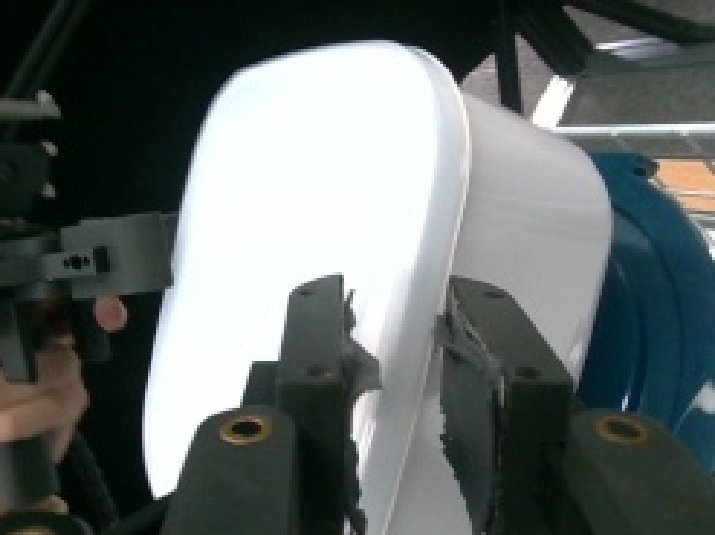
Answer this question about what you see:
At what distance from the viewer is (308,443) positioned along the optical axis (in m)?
0.07

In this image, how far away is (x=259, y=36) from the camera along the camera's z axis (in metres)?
1.17

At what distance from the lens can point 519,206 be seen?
0.13 meters

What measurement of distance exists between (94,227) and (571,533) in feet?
0.54

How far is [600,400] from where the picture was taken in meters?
0.16

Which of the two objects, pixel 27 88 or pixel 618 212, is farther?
pixel 27 88

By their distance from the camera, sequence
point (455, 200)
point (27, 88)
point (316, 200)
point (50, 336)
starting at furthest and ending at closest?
point (27, 88) > point (50, 336) > point (316, 200) > point (455, 200)

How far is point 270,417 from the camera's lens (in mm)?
69

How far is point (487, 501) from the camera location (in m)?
0.08

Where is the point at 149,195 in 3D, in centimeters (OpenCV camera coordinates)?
(-37.7, -13.0, 113.5)

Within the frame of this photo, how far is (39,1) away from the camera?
987 mm

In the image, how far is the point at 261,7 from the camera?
1.16 m

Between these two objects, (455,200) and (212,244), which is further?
(212,244)

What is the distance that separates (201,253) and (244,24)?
1.07m

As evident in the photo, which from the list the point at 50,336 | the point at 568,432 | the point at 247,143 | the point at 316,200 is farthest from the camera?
the point at 50,336

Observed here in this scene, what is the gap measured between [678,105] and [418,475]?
1283mm

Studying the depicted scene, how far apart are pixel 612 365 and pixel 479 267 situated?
2.49 inches

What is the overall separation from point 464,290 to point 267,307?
81mm

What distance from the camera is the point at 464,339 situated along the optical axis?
89mm

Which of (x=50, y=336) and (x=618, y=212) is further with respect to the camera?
(x=50, y=336)

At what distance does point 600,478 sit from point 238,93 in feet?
0.47

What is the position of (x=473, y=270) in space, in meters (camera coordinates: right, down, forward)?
(0.021, 0.001, 0.117)

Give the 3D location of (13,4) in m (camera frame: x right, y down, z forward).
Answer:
(-0.532, -0.406, 0.971)
